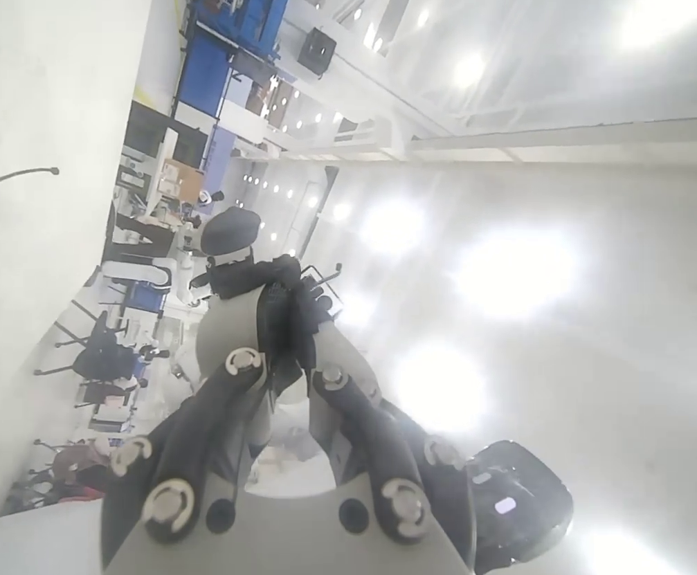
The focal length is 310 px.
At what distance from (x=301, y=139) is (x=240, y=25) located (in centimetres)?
253.6

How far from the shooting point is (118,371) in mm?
3045

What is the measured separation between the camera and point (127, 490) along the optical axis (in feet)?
0.181

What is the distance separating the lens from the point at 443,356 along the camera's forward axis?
4697 mm

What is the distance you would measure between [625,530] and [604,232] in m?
3.073

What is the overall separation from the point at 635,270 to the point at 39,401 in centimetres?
620.1

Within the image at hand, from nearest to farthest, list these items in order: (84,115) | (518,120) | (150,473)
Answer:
1. (150,473)
2. (84,115)
3. (518,120)

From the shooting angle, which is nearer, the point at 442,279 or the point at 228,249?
the point at 228,249

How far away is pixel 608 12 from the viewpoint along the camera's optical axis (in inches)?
160.84

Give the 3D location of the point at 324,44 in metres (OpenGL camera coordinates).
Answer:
(-0.408, 3.531, -4.607)

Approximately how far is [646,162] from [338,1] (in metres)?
4.544

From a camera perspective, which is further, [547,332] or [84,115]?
[547,332]

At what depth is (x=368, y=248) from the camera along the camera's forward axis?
5836 millimetres

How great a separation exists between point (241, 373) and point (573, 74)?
5.529m

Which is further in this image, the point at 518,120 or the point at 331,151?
the point at 331,151

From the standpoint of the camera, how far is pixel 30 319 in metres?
0.320

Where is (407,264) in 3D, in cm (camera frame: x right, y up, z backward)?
(89.2, 36.2, -530.8)

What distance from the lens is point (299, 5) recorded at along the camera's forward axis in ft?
14.063

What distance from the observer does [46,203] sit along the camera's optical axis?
0.298 meters

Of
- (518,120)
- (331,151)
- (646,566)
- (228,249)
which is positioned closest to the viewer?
(228,249)

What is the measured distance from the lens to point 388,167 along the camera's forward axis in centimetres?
596.4

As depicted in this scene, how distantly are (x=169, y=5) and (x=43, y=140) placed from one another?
15.524 ft

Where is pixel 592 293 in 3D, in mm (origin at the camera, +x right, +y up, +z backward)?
(2683, -85, -4063)
